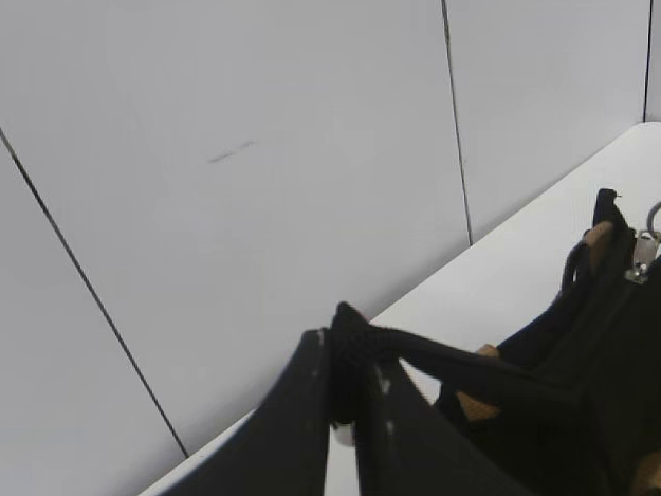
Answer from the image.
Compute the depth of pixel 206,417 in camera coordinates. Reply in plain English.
17.8 inches.
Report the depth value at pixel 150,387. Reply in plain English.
That's 16.0 inches.
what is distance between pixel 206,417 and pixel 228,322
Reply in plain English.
My estimate is 3.4 inches.
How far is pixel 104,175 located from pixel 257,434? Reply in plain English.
Around 11.8 inches, point to point.
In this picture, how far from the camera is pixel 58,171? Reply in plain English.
The depth is 12.5 inches.
